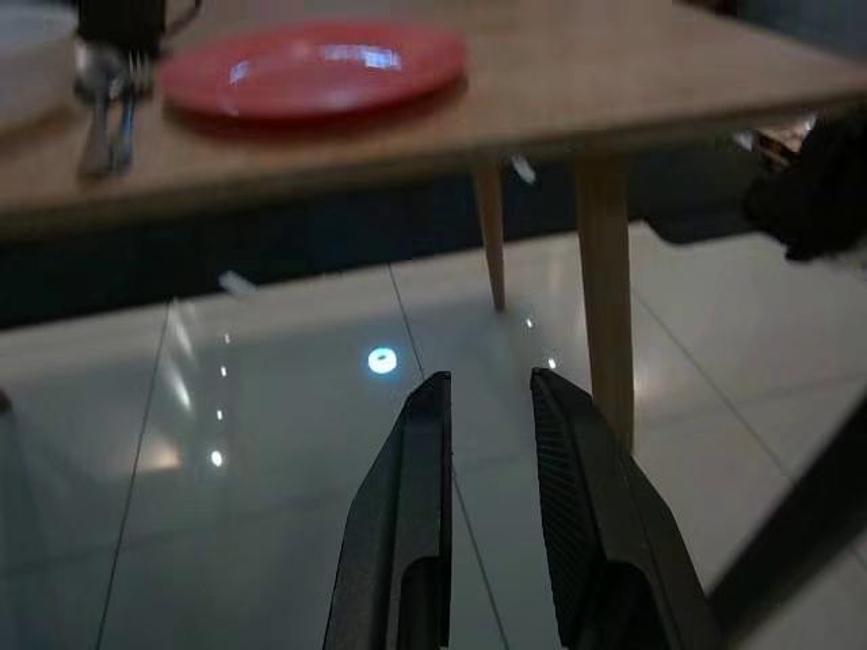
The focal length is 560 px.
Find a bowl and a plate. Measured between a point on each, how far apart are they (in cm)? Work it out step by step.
Bowl: at (41, 88), depth ≈ 33.6 cm
Plate: at (308, 71), depth ≈ 41.9 cm
Gap in the image plane ≈ 15.1 cm
Depth gap = 41.9 - 33.6 = 8.3 cm
Distance = √(gap in the image plane² + depth gap²) = √(15.1² + 8.3²) = 17.2 cm
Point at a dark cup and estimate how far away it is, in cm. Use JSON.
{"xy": [133, 26], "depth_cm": 43.6}
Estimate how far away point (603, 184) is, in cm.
49.8
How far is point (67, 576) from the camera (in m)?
0.88
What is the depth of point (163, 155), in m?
0.32
